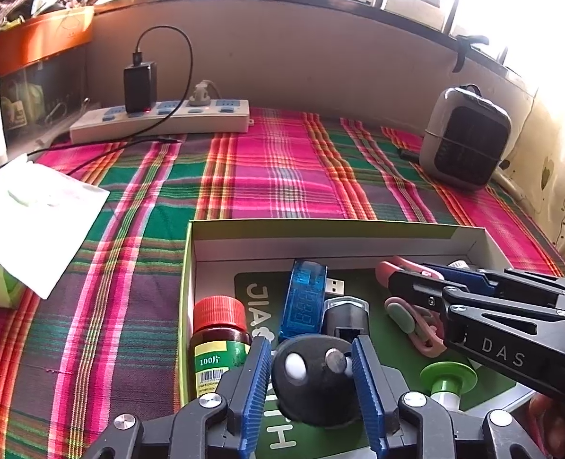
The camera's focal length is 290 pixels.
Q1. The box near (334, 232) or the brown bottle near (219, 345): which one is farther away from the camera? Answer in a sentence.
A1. The box sits farther back.

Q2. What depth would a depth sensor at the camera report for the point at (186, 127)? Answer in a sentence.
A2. It's about 13.6 inches away.

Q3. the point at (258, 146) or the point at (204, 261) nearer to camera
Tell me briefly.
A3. Closer: the point at (204, 261)

